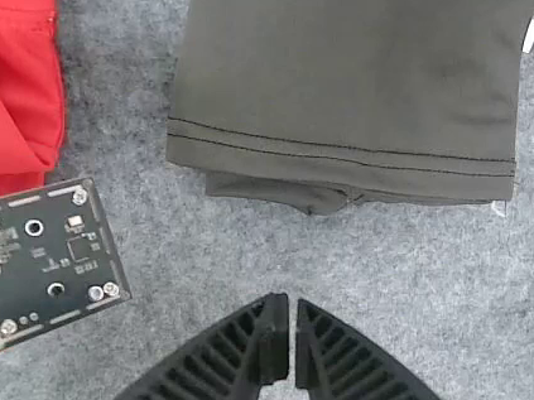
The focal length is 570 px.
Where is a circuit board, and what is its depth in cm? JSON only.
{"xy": [33, 263], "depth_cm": 15.3}
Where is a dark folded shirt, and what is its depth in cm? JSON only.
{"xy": [355, 42], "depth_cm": 25.3}
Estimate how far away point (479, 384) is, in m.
0.315
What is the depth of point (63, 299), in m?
0.157
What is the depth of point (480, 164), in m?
0.254
